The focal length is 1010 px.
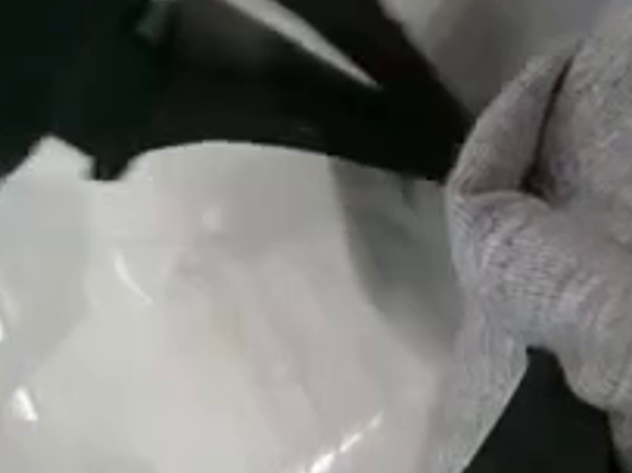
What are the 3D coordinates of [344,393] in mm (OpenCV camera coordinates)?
(8, 41, 264)

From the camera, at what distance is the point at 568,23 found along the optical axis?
22.0 centimetres

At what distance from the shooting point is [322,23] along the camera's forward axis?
186mm

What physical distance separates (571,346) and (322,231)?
17.4 cm

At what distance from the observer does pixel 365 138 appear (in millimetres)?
198

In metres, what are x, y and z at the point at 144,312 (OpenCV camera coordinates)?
(-0.049, 0.023, 0.316)

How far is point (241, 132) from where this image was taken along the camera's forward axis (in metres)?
0.19

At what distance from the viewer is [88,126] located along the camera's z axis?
0.593ft

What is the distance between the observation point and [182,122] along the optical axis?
18.2 centimetres

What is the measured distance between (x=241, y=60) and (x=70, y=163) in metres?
0.17

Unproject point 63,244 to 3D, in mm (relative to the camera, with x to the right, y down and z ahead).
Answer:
(-78, 2, 343)

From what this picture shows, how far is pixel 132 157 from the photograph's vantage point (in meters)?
0.18

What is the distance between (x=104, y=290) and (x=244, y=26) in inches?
6.03

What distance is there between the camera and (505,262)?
0.11 meters

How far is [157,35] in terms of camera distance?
0.588 ft

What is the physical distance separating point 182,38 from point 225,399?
13.7cm
